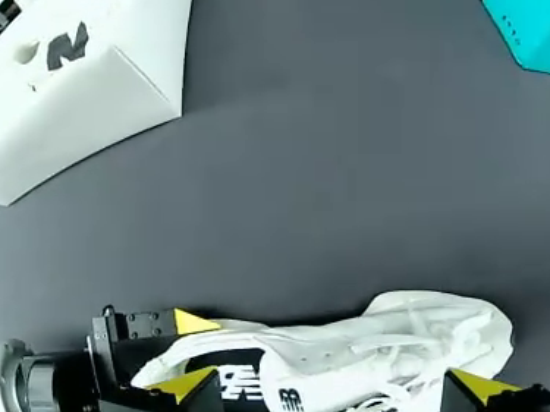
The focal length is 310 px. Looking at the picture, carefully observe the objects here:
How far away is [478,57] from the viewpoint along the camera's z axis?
0.904 feet

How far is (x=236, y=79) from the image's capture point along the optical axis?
320mm

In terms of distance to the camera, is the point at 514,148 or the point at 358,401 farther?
the point at 514,148

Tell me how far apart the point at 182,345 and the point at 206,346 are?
0.02 metres

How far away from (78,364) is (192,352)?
0.10 metres

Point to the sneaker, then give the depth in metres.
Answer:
(370, 348), 0.157 metres

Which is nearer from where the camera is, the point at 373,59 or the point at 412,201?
the point at 412,201

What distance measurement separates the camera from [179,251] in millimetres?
290

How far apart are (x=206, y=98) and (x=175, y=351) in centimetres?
25.3

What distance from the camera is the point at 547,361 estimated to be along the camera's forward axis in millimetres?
191

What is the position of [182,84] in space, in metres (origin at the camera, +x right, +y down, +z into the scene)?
(-0.112, -0.145, 0.334)

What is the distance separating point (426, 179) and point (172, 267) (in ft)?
0.84

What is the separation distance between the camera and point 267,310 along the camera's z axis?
26.2cm

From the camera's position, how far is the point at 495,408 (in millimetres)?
49

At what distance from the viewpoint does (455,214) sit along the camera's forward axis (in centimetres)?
24.6

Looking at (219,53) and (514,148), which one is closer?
(514,148)

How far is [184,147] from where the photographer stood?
0.31m

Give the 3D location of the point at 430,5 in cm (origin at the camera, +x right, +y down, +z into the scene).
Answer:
(18.0, -27.6, 30.3)
